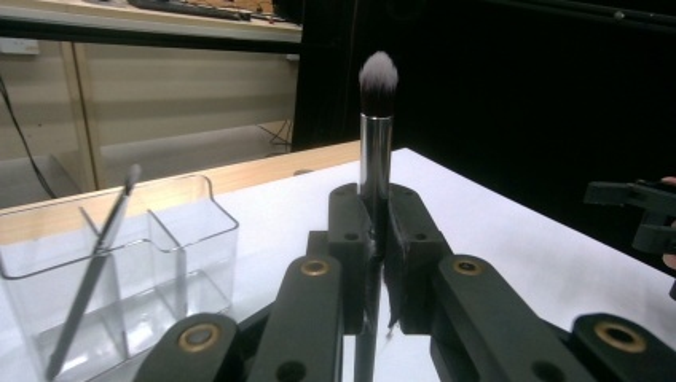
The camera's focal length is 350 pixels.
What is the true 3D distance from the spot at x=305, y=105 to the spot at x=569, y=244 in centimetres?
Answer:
119.8cm
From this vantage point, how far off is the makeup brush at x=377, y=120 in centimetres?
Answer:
8.6cm
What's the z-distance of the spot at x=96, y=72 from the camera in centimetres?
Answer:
123.1cm
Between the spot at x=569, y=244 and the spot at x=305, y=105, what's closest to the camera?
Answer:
the spot at x=569, y=244
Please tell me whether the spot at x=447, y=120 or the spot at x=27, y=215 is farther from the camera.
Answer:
the spot at x=447, y=120
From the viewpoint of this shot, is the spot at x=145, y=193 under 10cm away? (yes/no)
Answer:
no
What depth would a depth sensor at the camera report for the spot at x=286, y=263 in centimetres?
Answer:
35.5cm
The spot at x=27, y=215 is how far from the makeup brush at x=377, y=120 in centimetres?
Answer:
22.3cm
